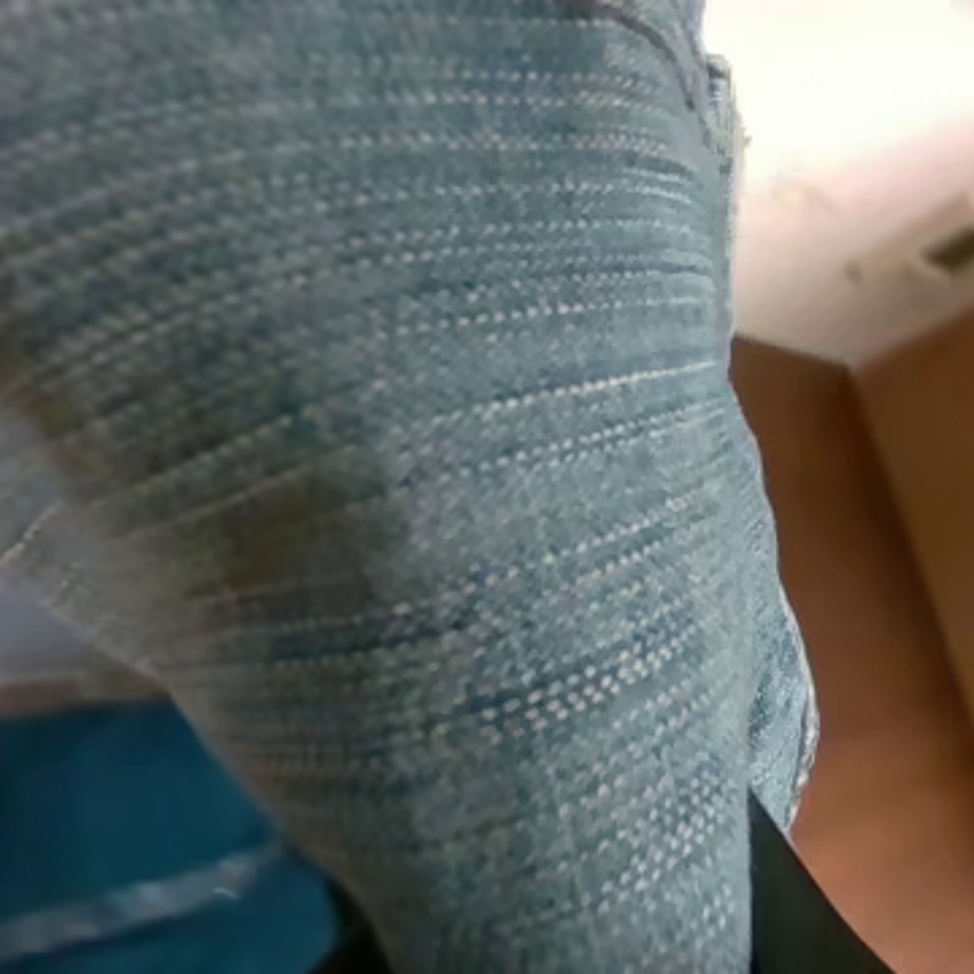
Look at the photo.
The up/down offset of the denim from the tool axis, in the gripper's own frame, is 58 millimeters up.
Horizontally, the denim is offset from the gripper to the left.
